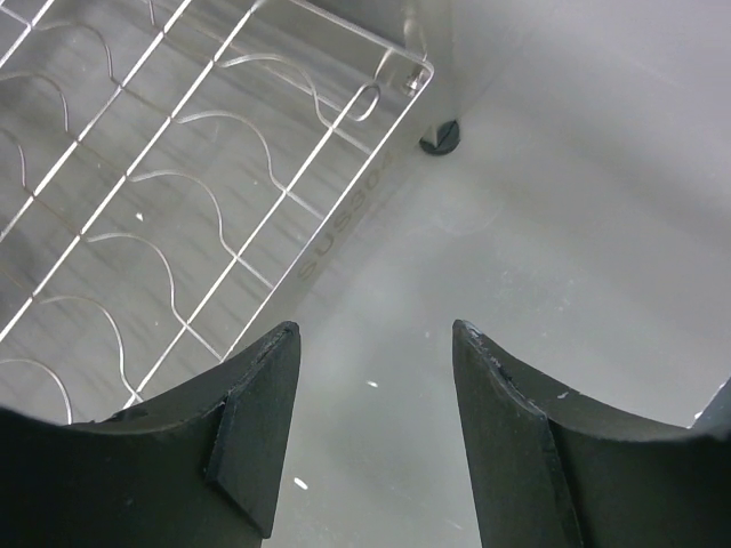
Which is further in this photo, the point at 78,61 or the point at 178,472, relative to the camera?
the point at 78,61

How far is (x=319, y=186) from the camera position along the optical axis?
0.26 m

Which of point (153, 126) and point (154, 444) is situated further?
point (153, 126)

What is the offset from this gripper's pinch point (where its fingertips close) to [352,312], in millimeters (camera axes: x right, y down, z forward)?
(-11, 1, 90)

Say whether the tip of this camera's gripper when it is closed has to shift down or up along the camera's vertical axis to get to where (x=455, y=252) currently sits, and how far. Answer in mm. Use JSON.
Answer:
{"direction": "up", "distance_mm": 31}

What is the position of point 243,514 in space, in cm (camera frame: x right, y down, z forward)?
(-2.6, 5.0, 9.1)

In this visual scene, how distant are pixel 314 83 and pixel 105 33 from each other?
0.556 ft

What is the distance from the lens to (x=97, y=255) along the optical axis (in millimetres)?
277

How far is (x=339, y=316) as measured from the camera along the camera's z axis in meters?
0.24

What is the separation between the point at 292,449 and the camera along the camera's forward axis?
0.23m

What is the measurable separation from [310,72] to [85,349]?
0.22 meters

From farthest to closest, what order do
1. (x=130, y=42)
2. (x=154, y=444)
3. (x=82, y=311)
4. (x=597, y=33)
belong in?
1. (x=130, y=42)
2. (x=82, y=311)
3. (x=597, y=33)
4. (x=154, y=444)

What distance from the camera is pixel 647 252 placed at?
21.8cm

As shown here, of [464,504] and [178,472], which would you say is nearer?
[178,472]

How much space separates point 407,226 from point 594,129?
0.11 m

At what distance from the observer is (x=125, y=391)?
254 millimetres

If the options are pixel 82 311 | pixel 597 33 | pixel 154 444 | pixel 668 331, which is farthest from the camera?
pixel 82 311

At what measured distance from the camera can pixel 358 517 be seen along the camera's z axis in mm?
217

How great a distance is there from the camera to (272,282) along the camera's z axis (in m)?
0.25

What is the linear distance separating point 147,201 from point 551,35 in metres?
0.26

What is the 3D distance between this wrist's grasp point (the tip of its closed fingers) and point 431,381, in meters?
0.09

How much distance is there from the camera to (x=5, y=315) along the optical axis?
0.916 ft

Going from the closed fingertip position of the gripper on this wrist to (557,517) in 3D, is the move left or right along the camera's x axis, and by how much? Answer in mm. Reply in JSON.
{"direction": "right", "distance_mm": 26}

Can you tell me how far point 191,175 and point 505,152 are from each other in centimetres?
18.8

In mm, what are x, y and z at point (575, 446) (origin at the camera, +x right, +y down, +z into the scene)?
(26, 22, 56)

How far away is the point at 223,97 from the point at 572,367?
0.849 feet

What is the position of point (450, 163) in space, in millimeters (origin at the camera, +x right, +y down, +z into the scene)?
(44, -61, 247)
